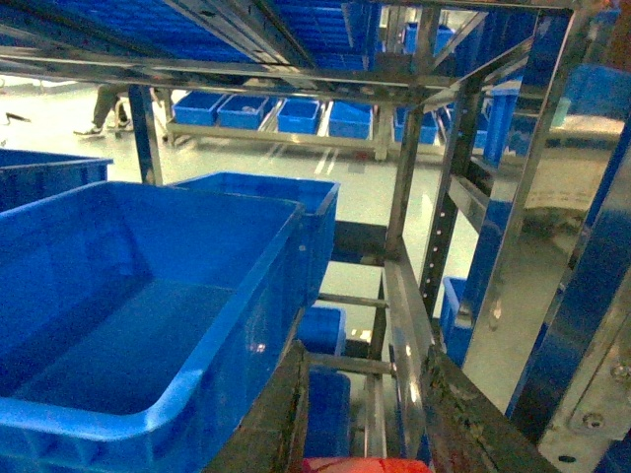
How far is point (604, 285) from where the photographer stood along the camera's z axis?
0.250 metres

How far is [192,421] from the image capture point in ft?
0.771

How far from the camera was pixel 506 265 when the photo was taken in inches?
8.19

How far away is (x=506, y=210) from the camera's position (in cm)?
19.9

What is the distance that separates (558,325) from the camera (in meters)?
0.296

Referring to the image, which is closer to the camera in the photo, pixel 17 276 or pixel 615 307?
pixel 615 307

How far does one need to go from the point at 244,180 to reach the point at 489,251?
33.70 inches

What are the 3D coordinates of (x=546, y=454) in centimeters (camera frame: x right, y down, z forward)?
(18.6, 16.7, 32.2)

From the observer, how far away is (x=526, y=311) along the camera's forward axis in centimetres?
22.0

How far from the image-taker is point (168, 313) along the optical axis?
0.573 metres

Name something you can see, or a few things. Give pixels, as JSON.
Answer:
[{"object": "red block", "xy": [367, 463]}]

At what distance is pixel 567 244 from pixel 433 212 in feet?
2.535

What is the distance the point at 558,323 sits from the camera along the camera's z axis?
0.296m

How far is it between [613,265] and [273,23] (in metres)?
0.308

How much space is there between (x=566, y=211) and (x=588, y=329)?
122mm

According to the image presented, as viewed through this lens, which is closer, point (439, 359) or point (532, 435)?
point (439, 359)

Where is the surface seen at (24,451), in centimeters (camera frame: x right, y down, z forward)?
(-14.7, 10.0, 19.8)

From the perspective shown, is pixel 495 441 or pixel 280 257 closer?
pixel 495 441
